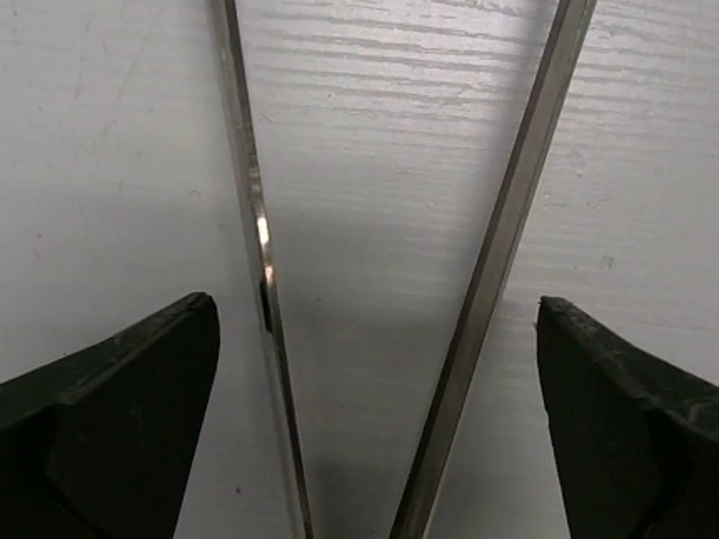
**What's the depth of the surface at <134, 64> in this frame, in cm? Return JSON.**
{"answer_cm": 16.2}

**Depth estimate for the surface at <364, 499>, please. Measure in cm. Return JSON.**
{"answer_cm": 18.4}

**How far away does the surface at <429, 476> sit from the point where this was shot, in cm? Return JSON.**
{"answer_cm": 18.3}

